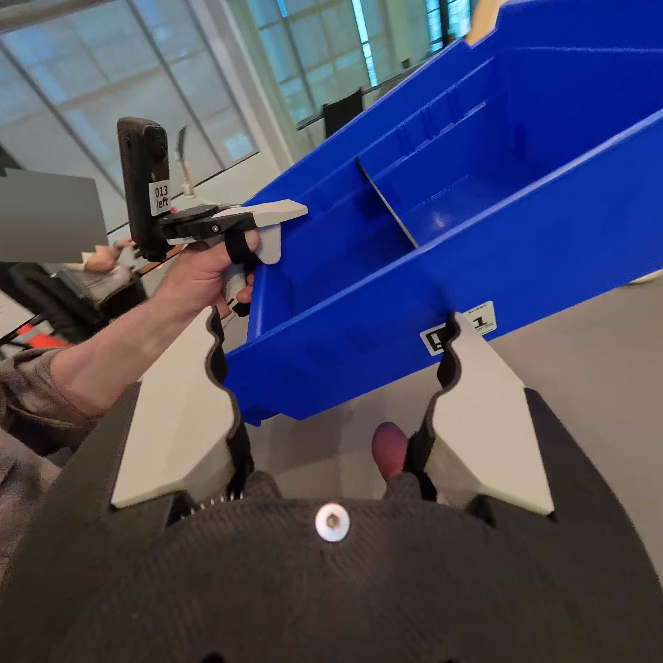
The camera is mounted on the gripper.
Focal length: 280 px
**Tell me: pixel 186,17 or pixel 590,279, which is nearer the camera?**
pixel 590,279

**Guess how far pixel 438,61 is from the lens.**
0.225 m

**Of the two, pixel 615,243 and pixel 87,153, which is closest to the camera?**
pixel 615,243

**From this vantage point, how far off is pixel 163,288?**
0.290 m

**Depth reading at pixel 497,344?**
0.317 m

